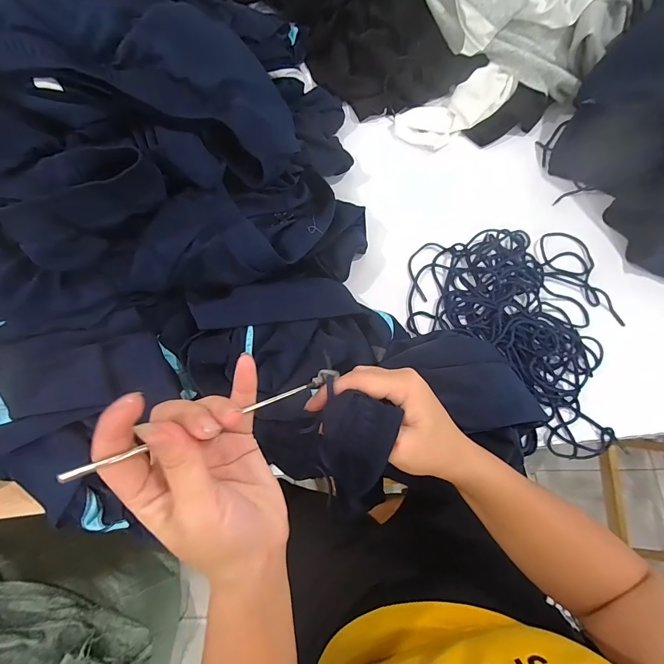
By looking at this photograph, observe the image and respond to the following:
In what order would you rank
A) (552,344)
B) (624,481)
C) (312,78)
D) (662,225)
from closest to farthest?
(552,344) < (662,225) < (312,78) < (624,481)

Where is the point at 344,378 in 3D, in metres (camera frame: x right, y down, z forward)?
(0.009, 0.034, 0.260)

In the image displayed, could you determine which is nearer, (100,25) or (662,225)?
(100,25)

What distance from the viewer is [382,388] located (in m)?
0.260

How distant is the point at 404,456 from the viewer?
24.6cm

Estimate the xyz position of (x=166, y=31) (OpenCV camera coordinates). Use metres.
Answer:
(-0.182, -0.330, 0.388)

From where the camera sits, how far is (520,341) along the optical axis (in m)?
0.520

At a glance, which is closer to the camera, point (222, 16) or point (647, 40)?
point (647, 40)

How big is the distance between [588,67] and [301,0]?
577 millimetres

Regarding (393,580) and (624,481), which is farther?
(624,481)

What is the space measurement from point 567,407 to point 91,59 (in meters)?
0.729

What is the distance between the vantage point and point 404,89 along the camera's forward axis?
0.684m

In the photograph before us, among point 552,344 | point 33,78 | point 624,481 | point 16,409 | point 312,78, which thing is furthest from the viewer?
point 624,481

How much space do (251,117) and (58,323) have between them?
363 mm

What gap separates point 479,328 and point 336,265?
0.784 ft

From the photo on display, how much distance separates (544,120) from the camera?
2.284 feet

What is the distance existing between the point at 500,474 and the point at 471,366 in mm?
163

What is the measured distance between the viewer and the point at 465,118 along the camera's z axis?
26.14 inches

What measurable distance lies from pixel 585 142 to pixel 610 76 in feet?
0.327

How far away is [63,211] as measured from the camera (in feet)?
1.284

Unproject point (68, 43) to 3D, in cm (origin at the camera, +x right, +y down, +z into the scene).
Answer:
(-27.7, -30.2, 37.0)

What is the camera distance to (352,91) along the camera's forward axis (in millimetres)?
709

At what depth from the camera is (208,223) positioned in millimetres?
446
